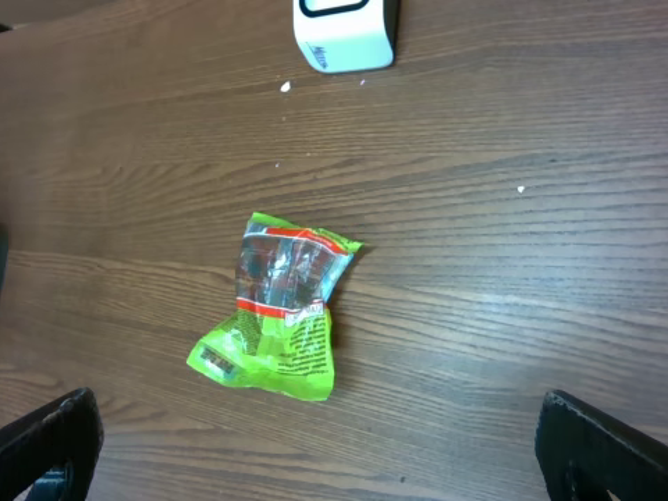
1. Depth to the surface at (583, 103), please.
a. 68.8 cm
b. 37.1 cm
b.
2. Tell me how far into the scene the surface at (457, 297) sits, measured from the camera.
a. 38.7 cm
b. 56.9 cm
a.
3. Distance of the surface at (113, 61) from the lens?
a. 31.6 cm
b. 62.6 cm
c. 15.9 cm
b.
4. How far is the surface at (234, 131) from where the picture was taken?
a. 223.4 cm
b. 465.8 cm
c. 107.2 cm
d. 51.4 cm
d.
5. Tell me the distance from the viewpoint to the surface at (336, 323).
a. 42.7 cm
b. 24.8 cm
a.
